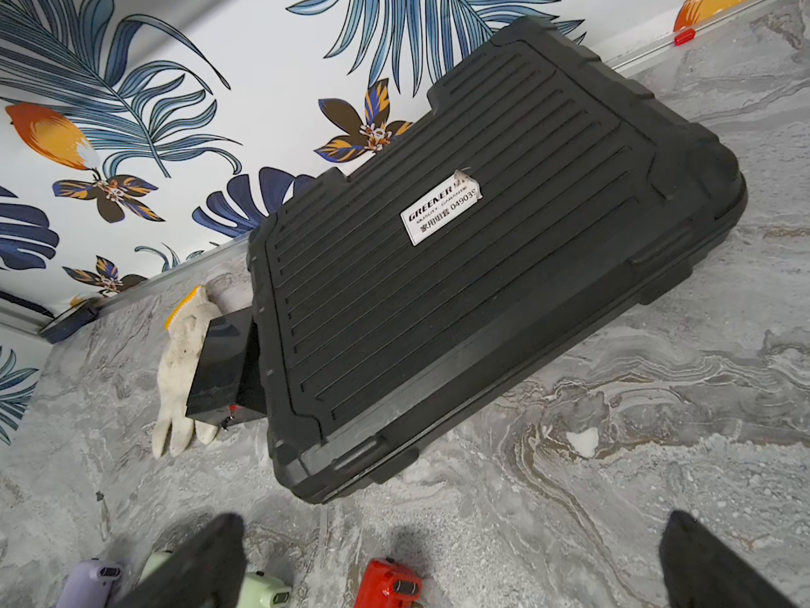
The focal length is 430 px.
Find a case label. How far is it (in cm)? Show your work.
Position in the image: (456, 194)
Edge pixels: (407, 231), (475, 180)
Size in the image = sqrt((475 - 407)**2 + (231 - 180)**2) = 85 px
Physical size ~ 6.6 cm
Distance from the camera = focal length * physical size / size in the image = 430 * 6.6 / 85 = 33.4 cm
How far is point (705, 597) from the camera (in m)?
0.083
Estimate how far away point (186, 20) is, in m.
0.401
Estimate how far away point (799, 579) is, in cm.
21.7
